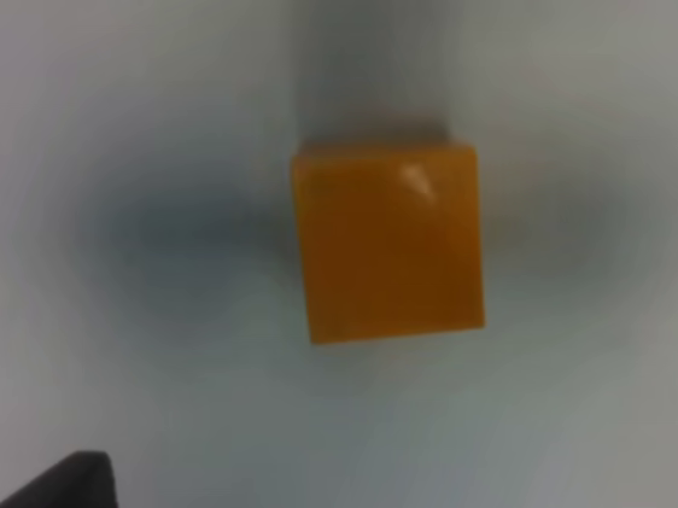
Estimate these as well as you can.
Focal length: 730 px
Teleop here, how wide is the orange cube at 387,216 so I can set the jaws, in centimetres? 4.2 centimetres or so.
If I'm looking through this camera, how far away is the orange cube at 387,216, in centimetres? 17.2 centimetres from the camera.
